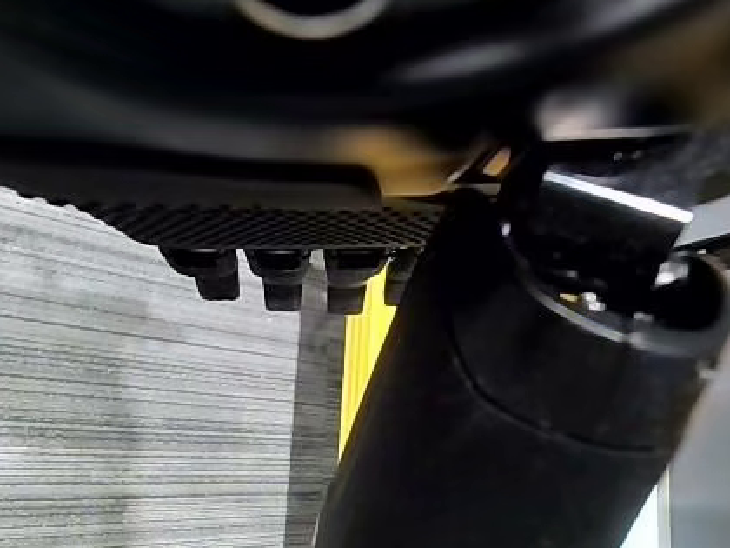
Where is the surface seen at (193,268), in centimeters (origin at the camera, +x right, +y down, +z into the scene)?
(-6.0, -0.2, 18.0)

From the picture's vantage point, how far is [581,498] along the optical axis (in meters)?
0.064

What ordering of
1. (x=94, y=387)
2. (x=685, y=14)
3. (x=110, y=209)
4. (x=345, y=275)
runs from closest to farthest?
(x=685, y=14) → (x=110, y=209) → (x=345, y=275) → (x=94, y=387)

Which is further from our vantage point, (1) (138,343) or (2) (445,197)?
(1) (138,343)

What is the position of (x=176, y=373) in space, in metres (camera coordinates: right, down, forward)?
(-0.230, 0.120, 0.611)

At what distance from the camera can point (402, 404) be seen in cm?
6.9

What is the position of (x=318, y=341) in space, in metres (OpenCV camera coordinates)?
(-0.068, 0.100, 0.753)

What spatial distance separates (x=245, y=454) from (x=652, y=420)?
65.1 centimetres

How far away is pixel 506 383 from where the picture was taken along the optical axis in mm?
63

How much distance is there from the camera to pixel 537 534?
6.6 cm

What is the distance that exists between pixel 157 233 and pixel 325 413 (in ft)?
2.233

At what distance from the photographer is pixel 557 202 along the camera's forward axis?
0.060 m

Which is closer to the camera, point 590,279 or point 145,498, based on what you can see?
point 590,279

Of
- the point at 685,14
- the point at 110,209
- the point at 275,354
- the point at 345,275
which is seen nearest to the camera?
the point at 685,14

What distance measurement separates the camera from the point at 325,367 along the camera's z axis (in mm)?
751

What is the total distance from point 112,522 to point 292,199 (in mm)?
610

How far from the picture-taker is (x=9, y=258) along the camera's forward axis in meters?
0.529

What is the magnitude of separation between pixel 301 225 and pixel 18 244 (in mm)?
575

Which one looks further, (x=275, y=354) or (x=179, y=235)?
(x=275, y=354)

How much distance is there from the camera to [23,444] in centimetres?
50.0

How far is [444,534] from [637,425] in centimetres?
2.8

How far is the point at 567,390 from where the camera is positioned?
6.1 cm
